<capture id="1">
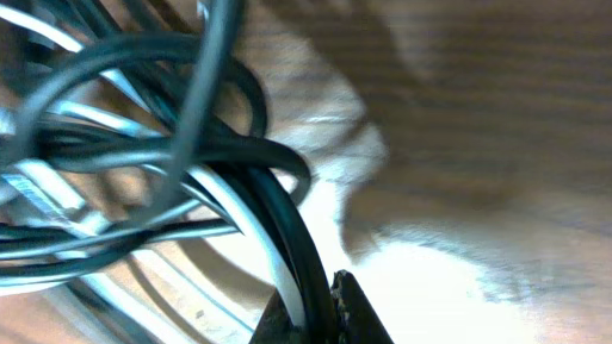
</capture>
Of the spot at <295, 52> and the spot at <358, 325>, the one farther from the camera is the spot at <295, 52>.
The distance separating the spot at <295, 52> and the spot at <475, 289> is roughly 8.3 cm.
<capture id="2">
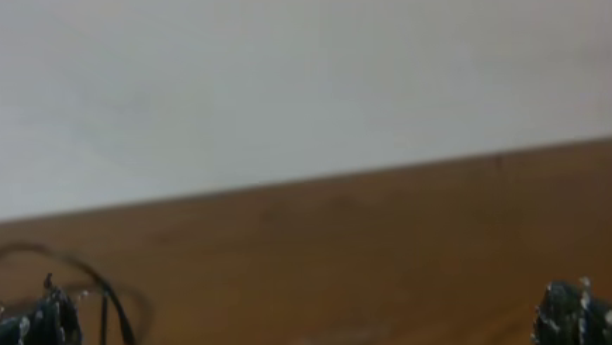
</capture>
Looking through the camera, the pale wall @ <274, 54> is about 58.2 cm away.
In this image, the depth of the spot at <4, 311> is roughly 45.4 cm.
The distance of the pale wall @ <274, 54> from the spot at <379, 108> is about 16.0 cm.
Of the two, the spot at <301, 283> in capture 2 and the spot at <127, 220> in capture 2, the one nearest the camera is the spot at <301, 283> in capture 2.
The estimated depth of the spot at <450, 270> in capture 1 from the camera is 10.9 cm.
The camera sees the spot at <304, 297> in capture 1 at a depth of 7.7 cm.
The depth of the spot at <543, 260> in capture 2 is 43.7 cm.
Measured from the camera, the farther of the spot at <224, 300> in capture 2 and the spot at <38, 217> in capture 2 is the spot at <38, 217> in capture 2.
